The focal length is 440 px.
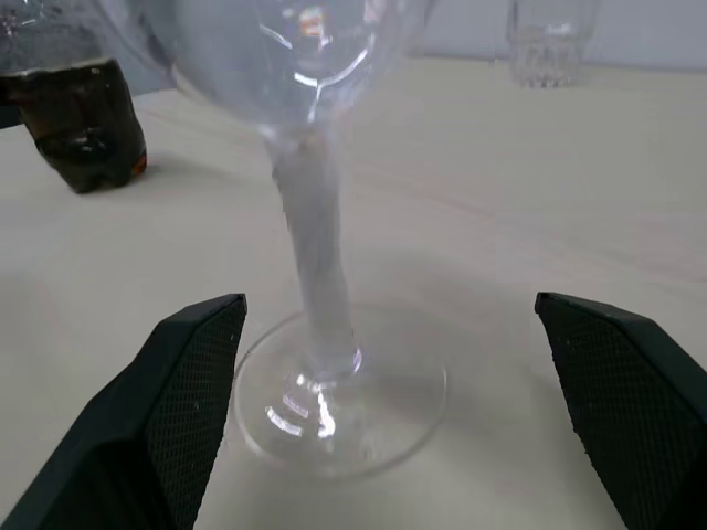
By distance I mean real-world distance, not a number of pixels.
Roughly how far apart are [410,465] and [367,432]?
16 millimetres

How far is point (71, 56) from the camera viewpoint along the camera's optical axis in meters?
0.300

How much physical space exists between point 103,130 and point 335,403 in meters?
0.298

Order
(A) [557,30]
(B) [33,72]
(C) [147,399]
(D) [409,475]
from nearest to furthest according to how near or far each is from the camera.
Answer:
(C) [147,399] → (D) [409,475] → (B) [33,72] → (A) [557,30]

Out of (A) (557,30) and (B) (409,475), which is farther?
(A) (557,30)

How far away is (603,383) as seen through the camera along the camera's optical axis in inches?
3.05

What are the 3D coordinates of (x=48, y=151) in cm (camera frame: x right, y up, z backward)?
(-22.2, 7.8, -32.5)

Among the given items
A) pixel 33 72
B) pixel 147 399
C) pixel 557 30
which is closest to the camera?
pixel 147 399

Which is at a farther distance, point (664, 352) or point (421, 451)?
point (421, 451)

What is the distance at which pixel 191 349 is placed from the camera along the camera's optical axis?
0.071 metres

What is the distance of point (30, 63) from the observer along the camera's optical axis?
29.6 cm

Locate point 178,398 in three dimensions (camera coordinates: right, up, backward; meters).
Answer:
(-0.025, -0.021, -0.065)

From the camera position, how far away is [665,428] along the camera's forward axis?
0.063 metres

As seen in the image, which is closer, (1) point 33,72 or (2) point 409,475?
(2) point 409,475

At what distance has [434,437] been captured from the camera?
127 mm

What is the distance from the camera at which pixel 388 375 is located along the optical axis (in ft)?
0.478

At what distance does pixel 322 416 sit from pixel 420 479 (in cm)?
3.5

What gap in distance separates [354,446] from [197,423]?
67 millimetres

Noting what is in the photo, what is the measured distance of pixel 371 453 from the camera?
0.125 meters

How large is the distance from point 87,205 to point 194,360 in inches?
12.45

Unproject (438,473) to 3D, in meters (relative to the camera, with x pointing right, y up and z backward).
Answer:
(0.024, -0.058, -0.118)

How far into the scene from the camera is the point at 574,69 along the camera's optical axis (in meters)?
0.433
